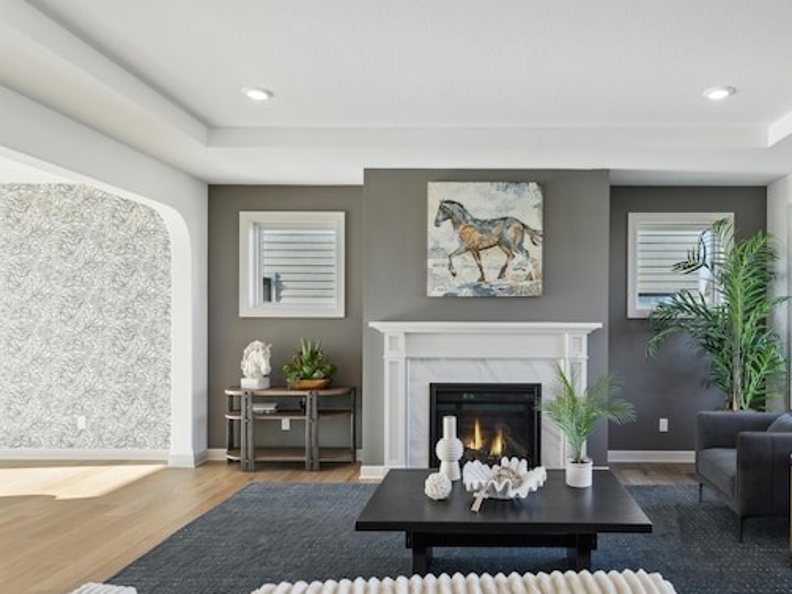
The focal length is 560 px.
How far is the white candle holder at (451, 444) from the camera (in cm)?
287.1
